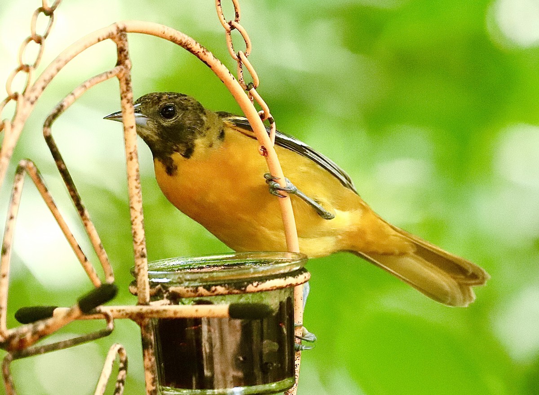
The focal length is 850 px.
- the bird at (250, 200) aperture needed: 5.9 centimeters
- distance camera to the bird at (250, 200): 42.3 centimeters
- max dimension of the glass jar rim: 6.4 centimeters
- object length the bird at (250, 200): 20.7 centimeters
